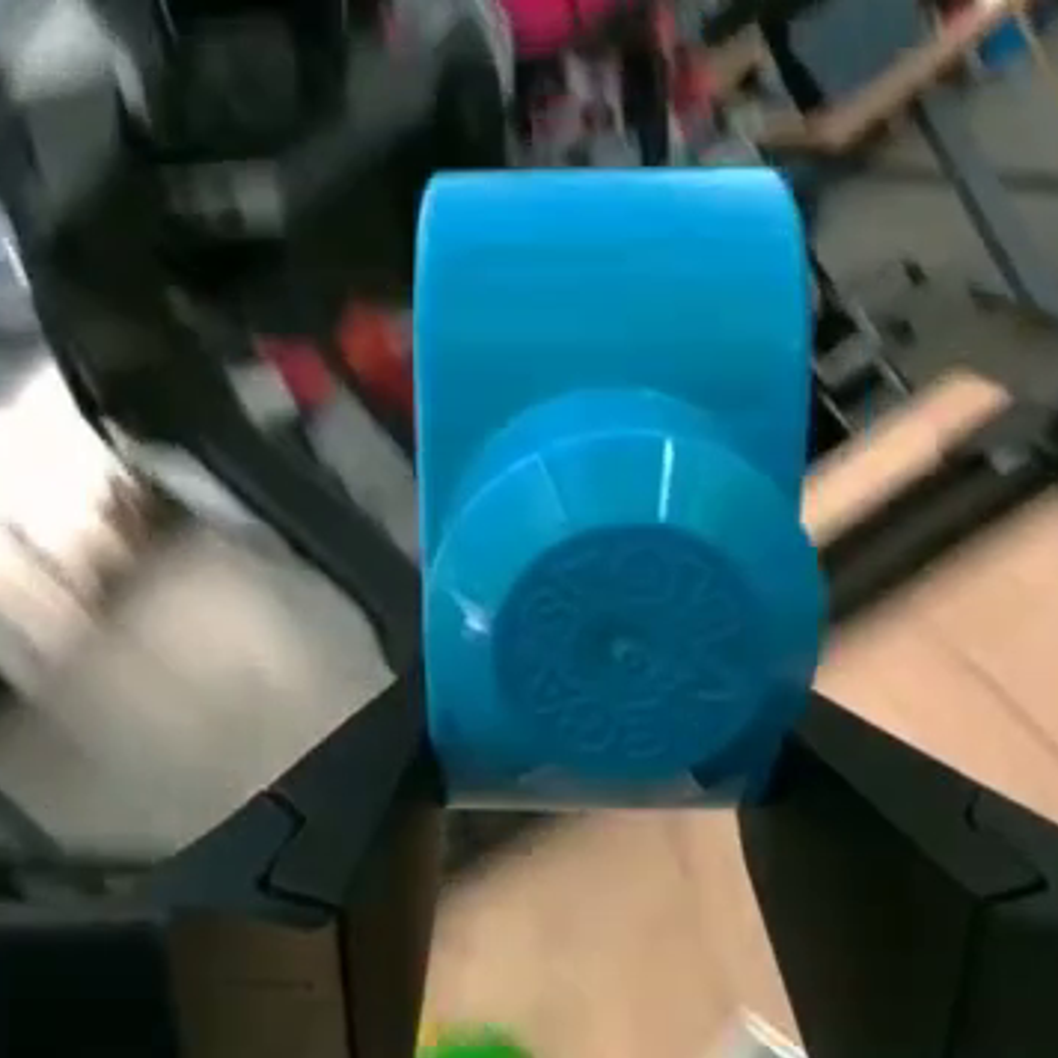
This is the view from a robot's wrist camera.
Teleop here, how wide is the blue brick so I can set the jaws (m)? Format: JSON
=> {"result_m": 0.032}
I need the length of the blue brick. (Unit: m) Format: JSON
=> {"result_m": 0.056}
